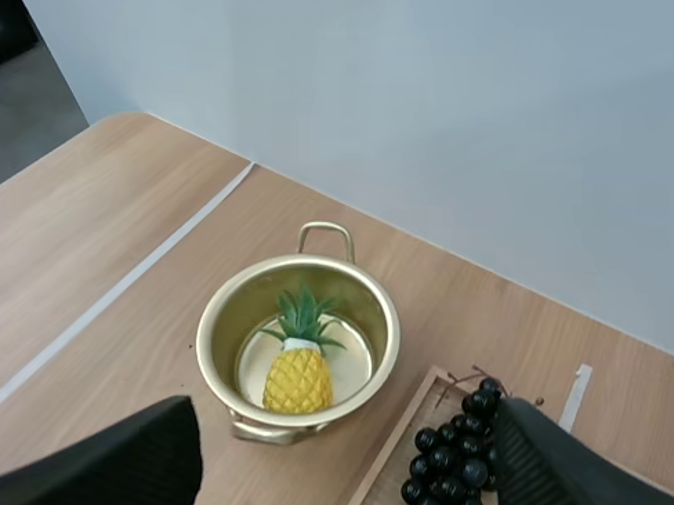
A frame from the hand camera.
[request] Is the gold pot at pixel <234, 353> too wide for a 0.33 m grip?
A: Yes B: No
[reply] B: No
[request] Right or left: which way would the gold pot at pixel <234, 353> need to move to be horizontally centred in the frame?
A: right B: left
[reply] A: right
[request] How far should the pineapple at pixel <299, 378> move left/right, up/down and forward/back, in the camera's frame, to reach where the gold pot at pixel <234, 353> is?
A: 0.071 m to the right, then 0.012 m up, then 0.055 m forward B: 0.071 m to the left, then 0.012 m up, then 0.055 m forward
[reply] B: 0.071 m to the left, then 0.012 m up, then 0.055 m forward
